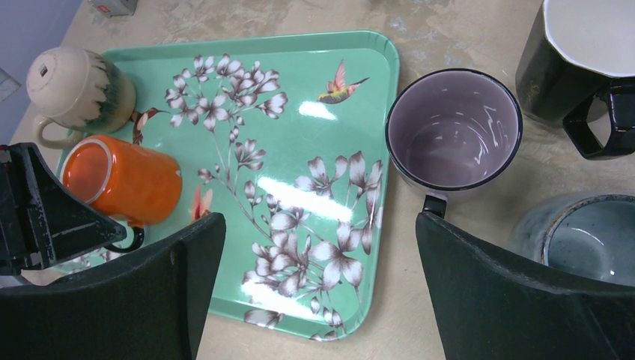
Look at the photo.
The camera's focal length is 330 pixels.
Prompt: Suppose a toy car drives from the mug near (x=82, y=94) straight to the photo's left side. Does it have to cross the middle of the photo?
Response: no

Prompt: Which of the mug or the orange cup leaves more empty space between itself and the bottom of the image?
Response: the mug

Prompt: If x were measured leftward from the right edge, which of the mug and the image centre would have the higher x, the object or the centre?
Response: the object

